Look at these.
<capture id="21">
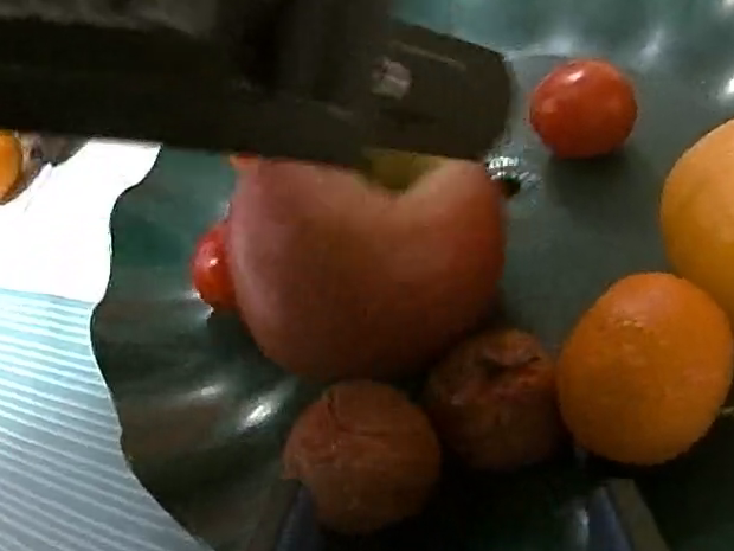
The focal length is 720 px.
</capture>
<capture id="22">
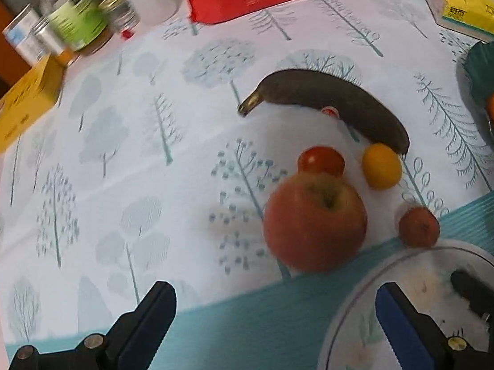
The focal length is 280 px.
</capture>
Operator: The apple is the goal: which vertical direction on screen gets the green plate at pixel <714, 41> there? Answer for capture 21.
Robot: Down
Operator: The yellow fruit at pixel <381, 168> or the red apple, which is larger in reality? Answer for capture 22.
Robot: The red apple
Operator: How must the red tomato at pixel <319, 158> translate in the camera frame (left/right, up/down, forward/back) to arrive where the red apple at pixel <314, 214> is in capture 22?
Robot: 1.1 centimeters left, 4.0 centimeters down and 4.4 centimeters back
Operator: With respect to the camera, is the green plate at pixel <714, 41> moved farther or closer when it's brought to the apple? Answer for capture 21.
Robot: Closer
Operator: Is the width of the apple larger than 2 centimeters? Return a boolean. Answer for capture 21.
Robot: True
